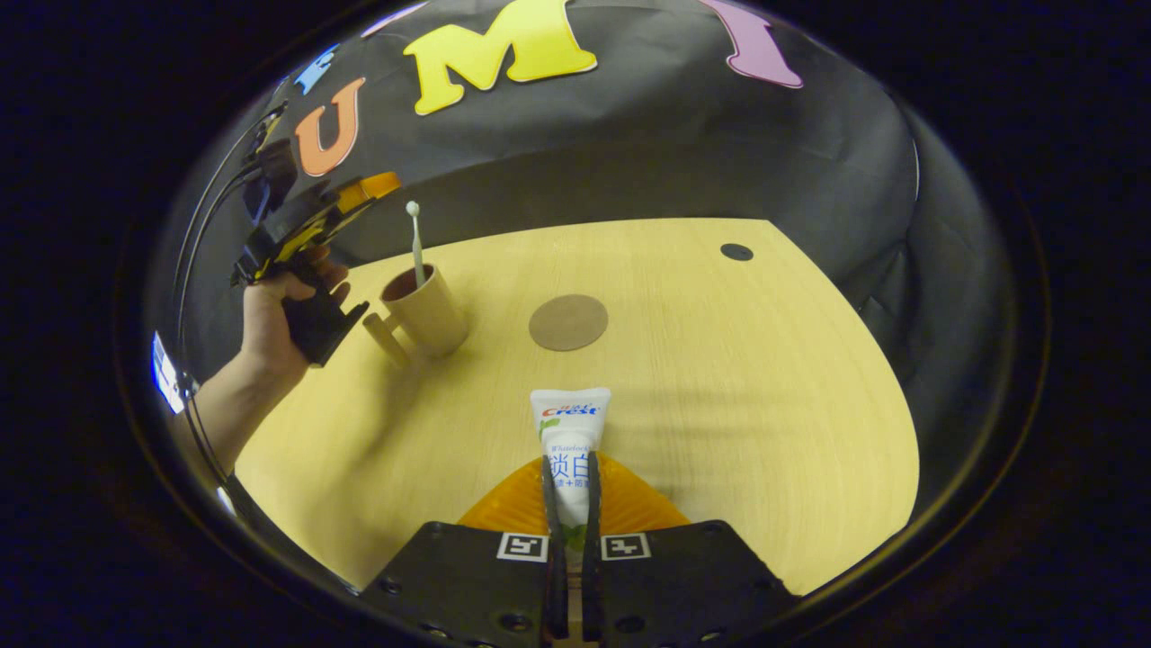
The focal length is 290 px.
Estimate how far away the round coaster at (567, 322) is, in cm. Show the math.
Real span ≈ 9.3 cm
Opposite edges: (529, 329), (608, 316)
Apparent span = sqrt((608 - 529)^2 + (329 - 316)^2) = 80 px
Depth = focal length * real span / apparent span = 290 * 9.3 / 80 = 33.7 cm
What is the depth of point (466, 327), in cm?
34.2
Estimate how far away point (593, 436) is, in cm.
14.4
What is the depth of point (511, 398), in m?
0.27
